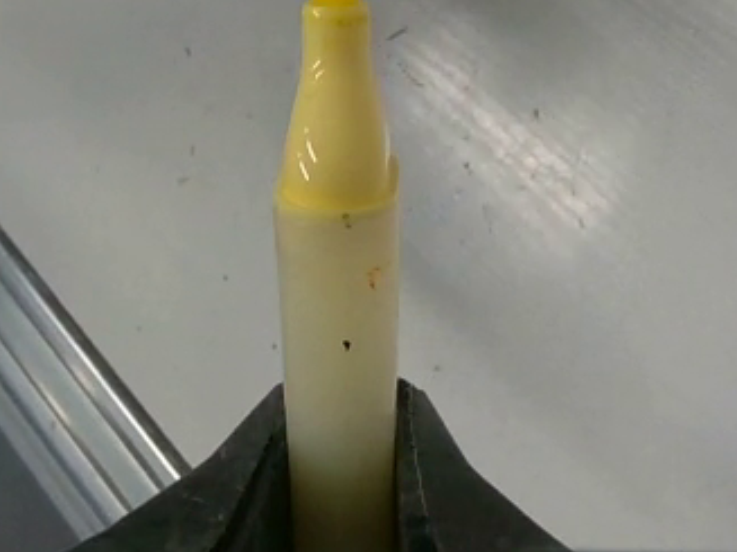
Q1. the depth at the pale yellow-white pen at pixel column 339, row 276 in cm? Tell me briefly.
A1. 10.7cm.

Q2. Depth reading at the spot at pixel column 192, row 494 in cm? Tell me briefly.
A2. 9.8cm from the camera.

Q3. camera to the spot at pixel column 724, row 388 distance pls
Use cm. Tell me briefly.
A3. Close to 27.7cm.

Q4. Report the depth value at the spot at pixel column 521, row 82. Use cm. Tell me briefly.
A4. Looks like 30.2cm.

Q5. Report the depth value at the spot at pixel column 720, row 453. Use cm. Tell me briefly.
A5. Close to 28.1cm.

